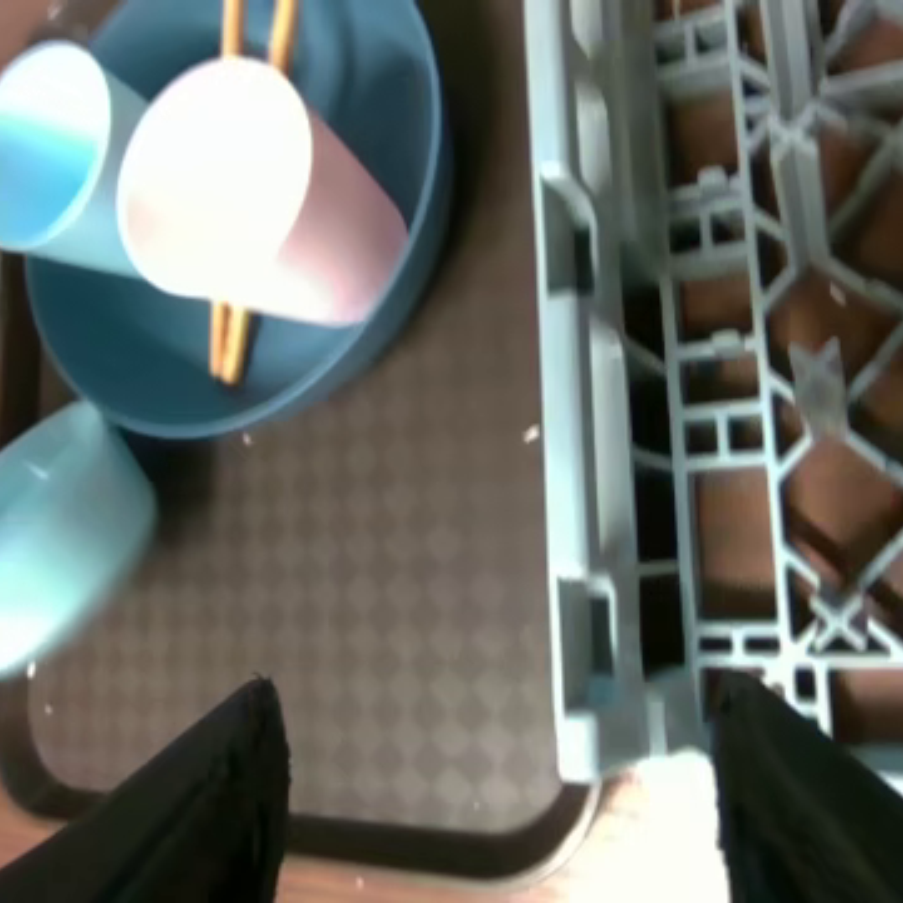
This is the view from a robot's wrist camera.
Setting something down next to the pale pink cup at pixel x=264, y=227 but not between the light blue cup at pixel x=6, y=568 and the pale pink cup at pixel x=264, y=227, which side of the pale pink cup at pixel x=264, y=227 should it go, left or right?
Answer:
right
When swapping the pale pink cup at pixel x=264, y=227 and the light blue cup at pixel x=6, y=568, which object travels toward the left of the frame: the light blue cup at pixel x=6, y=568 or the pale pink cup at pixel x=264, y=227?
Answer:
the pale pink cup
